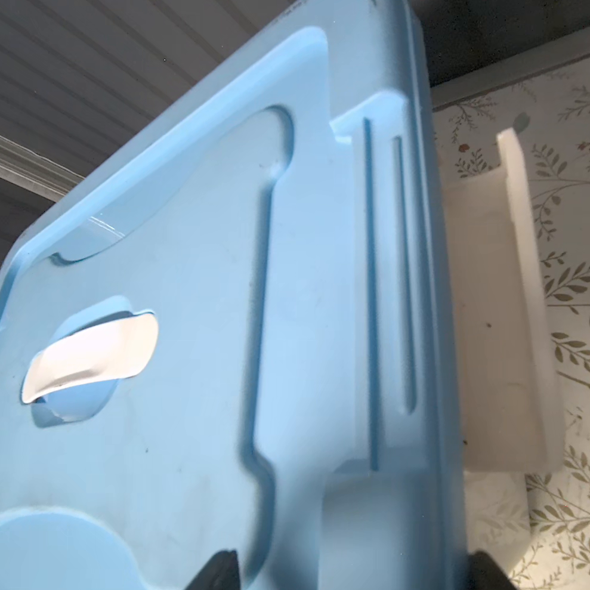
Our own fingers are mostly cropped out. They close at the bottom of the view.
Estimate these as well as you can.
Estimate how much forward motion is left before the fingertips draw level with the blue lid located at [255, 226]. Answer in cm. Roughly 7.9 cm.
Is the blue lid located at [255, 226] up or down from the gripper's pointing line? Up.
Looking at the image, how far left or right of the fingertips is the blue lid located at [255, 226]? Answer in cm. 3.1 cm to the left.
